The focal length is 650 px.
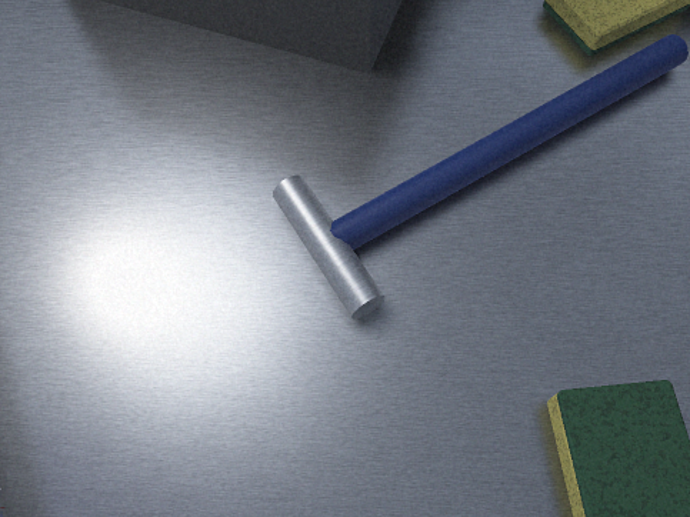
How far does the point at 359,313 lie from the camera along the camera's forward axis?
43.9 centimetres

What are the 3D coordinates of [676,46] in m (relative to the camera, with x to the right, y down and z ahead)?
(0.252, -0.162, 0.508)

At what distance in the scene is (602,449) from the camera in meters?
0.386

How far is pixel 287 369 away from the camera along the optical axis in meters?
0.437

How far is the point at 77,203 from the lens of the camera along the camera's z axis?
49.2 cm

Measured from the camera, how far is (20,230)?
1.586 ft

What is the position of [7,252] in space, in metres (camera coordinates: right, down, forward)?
(-0.253, -0.005, 0.476)

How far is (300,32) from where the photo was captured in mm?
520

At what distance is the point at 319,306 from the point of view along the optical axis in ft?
1.492

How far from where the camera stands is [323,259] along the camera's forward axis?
444 mm

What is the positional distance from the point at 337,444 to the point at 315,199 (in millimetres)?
169

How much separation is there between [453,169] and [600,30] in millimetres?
173

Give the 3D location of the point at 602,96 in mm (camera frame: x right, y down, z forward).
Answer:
(191, -121, 494)

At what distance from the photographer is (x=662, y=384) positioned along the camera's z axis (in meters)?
0.401
